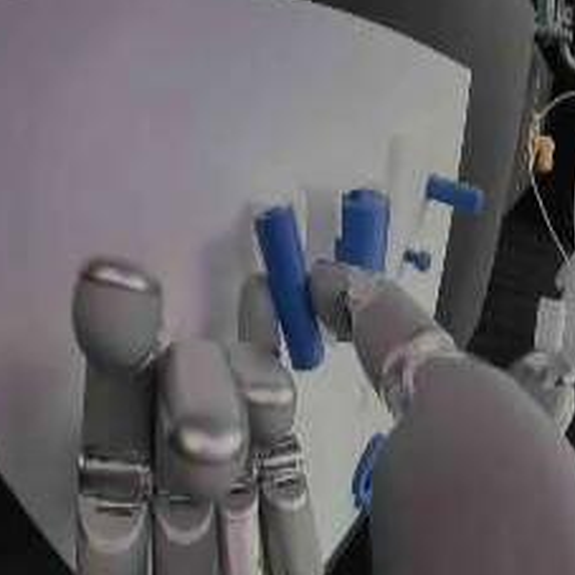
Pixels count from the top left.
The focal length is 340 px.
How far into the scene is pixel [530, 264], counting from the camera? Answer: 182.3 cm.
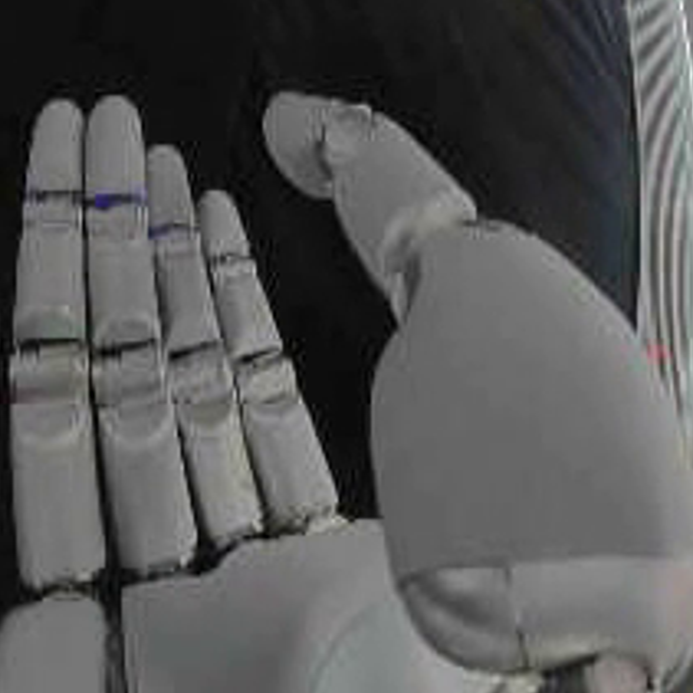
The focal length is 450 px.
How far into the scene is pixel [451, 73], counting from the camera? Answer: 80.4 cm.
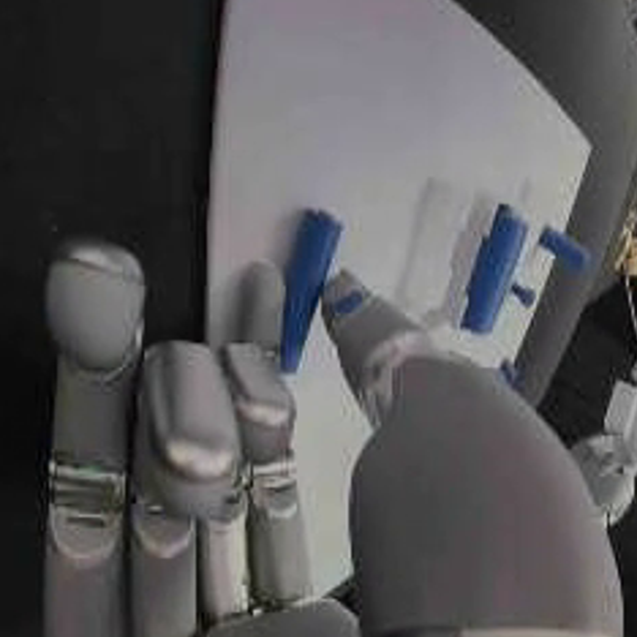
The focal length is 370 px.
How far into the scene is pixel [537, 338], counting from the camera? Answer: 46.3 cm.
